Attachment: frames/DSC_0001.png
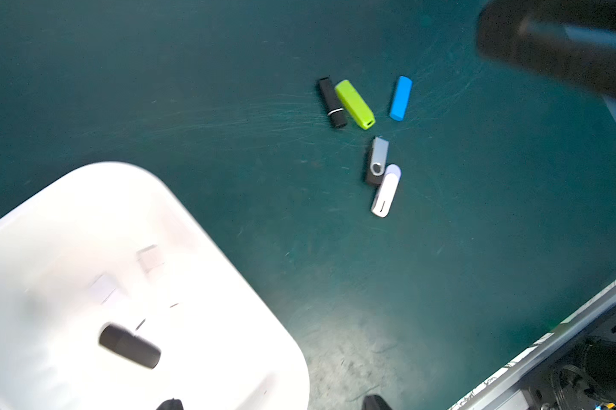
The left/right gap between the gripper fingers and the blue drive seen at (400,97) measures 6 in to the right.
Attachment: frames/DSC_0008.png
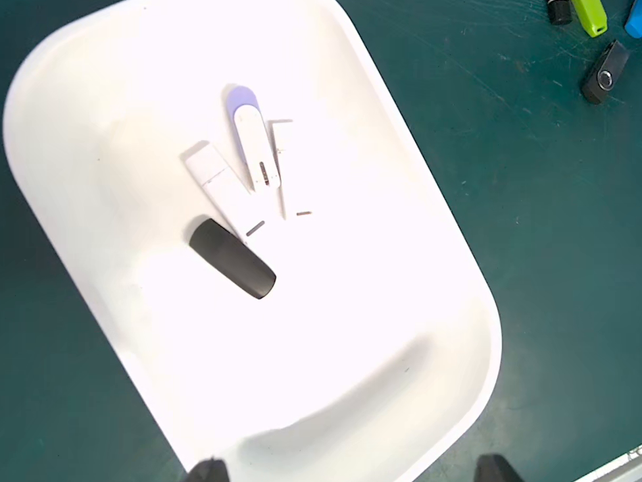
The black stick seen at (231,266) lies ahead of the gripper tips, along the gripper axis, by 6 in.
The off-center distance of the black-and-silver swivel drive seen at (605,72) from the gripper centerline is 8 in to the right.
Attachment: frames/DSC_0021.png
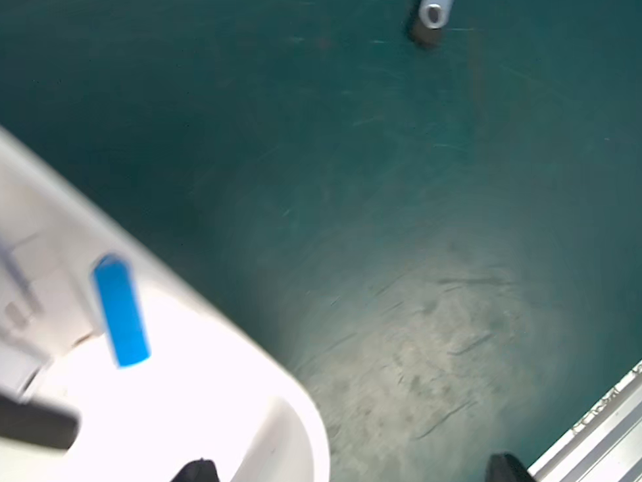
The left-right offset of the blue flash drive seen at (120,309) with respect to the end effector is 5 in to the left.
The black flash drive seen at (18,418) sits 8 in from the gripper's fingertips.
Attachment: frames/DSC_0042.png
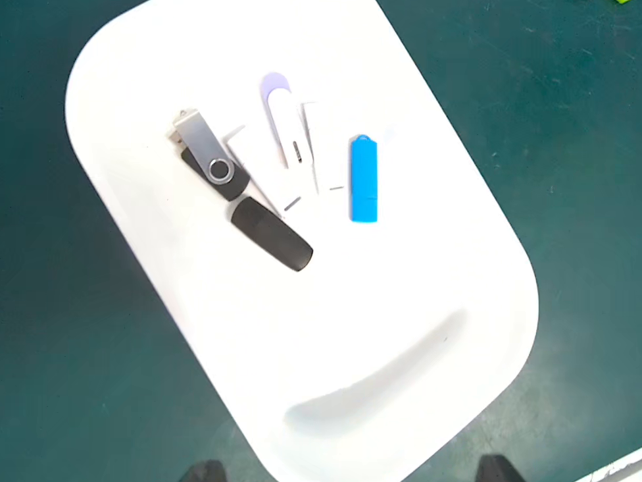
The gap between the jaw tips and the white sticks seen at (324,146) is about 8 in.
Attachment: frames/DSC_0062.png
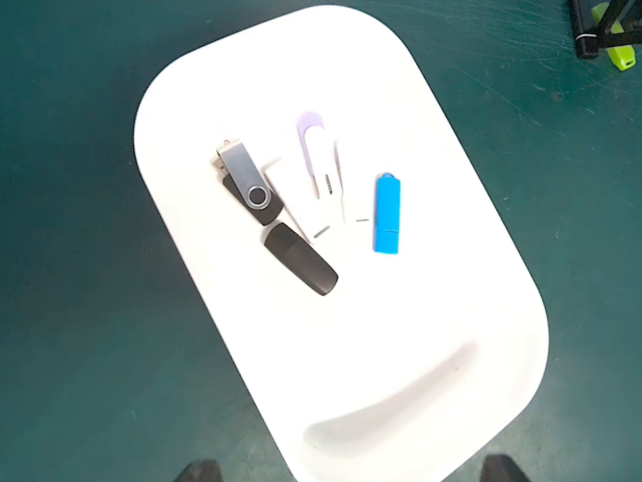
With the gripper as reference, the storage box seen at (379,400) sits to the right.
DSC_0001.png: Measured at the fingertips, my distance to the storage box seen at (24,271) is 10 in.
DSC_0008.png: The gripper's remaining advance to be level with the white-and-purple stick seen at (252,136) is 7 in.
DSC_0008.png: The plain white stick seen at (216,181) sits 10 in from the camera.
